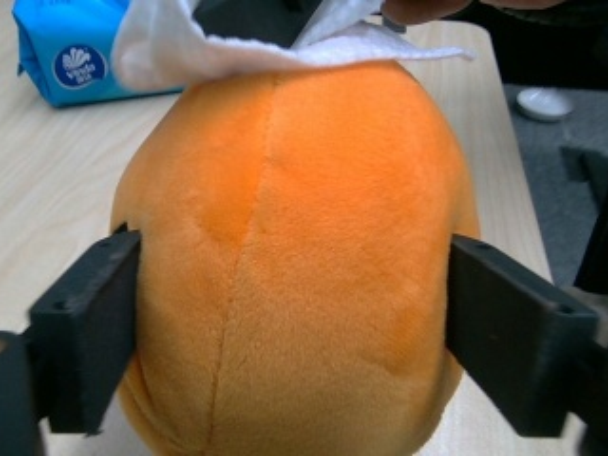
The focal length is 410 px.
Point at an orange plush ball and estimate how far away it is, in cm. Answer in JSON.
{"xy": [291, 274], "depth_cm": 7.3}
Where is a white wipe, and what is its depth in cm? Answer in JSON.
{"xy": [246, 42], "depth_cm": 9.5}
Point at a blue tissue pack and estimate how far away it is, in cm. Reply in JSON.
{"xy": [71, 52], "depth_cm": 27.4}
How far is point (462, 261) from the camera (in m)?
0.081
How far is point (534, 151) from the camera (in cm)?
128.5
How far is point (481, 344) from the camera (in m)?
0.076
